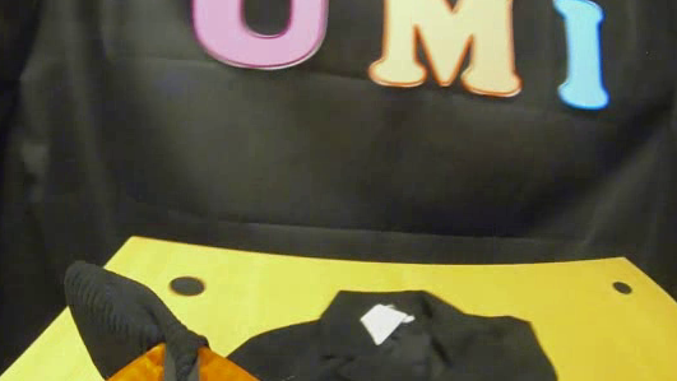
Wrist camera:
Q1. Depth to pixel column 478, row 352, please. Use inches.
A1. 16.3 inches

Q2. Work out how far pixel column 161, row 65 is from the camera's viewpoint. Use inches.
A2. 28.4 inches

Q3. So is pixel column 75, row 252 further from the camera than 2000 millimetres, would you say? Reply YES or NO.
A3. NO

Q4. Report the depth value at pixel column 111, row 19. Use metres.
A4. 0.680 metres

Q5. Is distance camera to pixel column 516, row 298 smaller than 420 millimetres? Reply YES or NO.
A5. NO

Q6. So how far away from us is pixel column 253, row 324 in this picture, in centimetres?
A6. 46.4 centimetres

